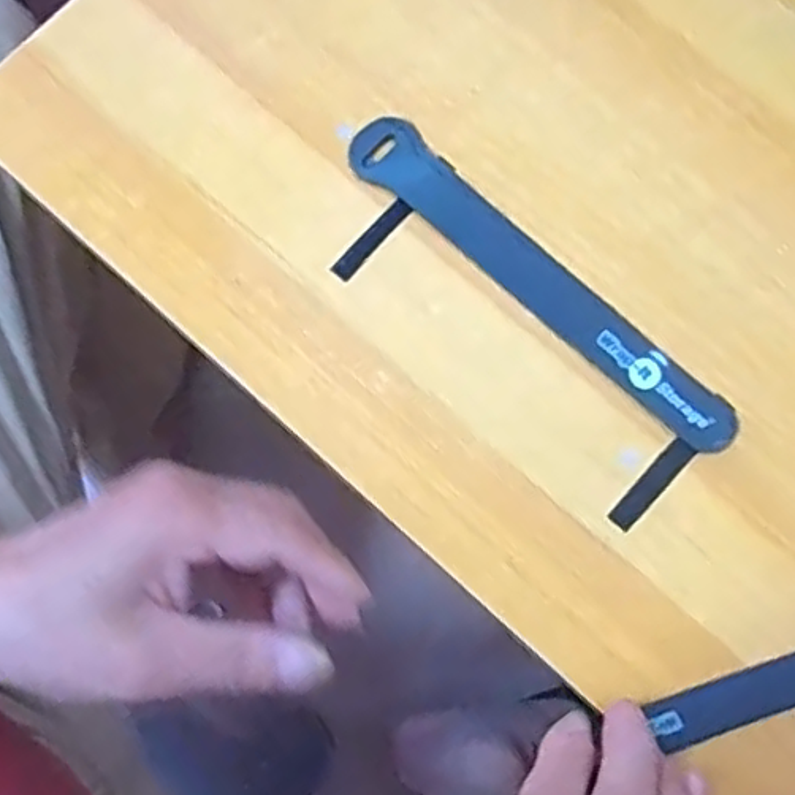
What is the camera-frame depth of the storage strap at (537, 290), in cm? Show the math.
Opposite edges: (359, 129), (725, 449)
Real span parallel to the image plane ≈ 20.7 cm
Apparent span = √((725 - 359)² + (449 - 129)²) = 486 px
Focal length ≈ 900 px
Distance = focal length · real span / apparent span = 900 · 20.7 / 486 = 38.3 cm
